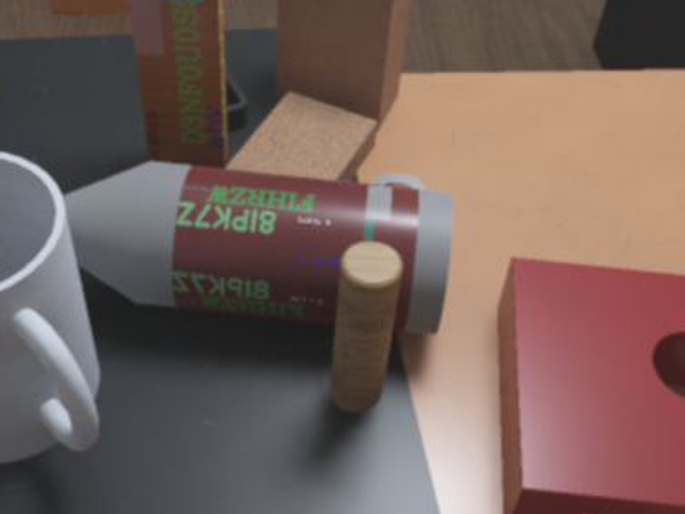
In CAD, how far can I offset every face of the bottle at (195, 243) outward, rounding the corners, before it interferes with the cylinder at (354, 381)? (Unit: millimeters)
9 millimetres

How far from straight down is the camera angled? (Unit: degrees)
42°

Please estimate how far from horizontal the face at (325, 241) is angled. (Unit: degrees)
36°

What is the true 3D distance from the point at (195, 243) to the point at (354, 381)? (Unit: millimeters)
91 millimetres

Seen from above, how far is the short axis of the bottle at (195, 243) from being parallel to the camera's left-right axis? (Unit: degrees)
89°

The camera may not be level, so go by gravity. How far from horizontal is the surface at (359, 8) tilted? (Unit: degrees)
90°

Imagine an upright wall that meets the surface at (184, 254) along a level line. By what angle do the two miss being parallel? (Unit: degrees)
34°

